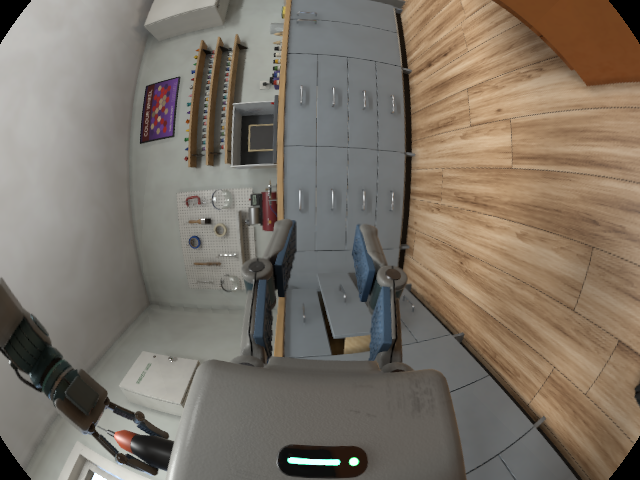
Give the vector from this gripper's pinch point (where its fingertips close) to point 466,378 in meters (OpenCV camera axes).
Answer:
(0.532, 0.499, 0.458)

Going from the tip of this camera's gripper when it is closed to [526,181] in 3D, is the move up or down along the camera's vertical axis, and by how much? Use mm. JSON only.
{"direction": "up", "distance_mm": 212}

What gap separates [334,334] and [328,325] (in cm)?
66.9

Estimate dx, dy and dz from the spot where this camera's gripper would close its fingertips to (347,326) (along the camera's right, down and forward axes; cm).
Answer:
(10.4, 32.9, 69.4)

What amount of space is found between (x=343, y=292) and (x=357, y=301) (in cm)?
7.9

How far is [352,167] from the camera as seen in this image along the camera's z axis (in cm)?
128.7

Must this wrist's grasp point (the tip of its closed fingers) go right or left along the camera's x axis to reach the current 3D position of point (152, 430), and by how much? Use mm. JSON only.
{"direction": "left", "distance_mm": 222}

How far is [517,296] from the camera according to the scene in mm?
590

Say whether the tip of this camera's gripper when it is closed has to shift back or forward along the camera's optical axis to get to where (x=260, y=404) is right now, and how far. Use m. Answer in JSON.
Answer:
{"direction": "back", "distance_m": 0.095}

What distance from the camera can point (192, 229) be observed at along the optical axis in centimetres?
175.2

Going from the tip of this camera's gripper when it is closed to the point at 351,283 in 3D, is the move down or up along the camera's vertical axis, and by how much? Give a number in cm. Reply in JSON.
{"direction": "down", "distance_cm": 23.1}

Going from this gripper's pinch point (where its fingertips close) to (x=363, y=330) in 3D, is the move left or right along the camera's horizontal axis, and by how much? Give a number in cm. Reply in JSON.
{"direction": "right", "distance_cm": 16.2}

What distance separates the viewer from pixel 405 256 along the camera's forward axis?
1.546 meters

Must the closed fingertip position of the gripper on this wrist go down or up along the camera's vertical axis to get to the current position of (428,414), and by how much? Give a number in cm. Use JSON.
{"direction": "down", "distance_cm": 3.6}

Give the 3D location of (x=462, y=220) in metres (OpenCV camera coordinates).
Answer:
(0.682, -0.093, 0.932)

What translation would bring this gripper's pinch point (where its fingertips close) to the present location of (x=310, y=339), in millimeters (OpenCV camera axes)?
(-43, 415, 758)

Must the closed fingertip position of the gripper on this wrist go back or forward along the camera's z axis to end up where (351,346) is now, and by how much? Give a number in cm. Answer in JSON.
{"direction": "forward", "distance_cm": 69.4}

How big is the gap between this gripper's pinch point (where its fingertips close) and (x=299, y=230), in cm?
121.9

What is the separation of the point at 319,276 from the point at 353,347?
0.536 m

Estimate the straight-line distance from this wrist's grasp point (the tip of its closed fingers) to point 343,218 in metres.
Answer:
1.239
